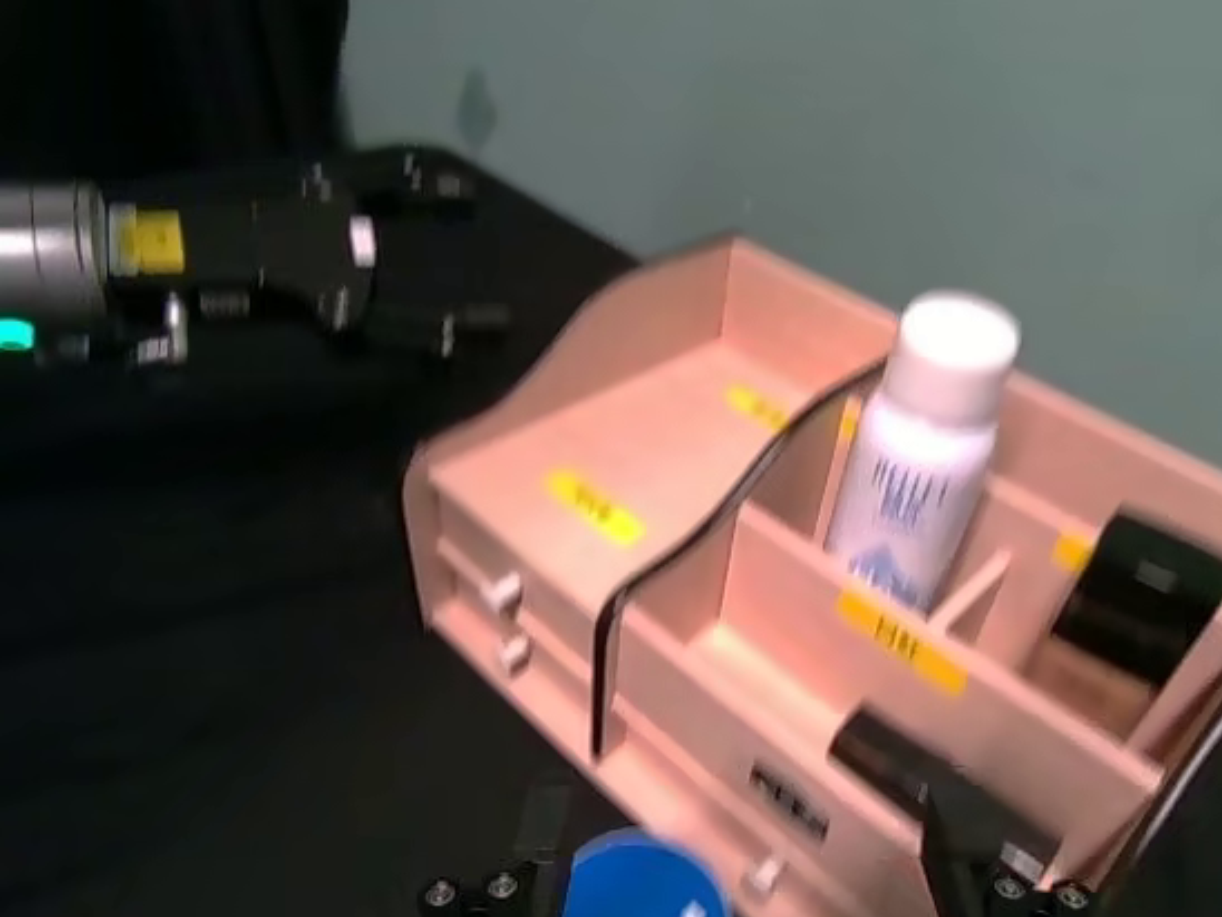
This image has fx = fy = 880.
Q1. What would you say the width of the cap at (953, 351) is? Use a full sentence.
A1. To fit around the cap at (953, 351), the fingers should spread 0.03 m.

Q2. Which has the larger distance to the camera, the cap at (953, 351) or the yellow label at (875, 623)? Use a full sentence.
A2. From the camera's viewpoint, the farther of the cap at (953, 351) and the yellow label at (875, 623) is the yellow label.

